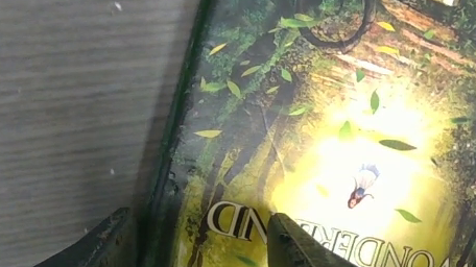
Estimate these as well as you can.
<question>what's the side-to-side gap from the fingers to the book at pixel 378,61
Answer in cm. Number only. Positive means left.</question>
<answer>-6.4</answer>
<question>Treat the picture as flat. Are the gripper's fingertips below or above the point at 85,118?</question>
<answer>below</answer>
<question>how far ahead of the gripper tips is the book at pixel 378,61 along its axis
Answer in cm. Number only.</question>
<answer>5.3</answer>
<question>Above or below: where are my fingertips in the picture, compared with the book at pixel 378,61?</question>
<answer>below</answer>
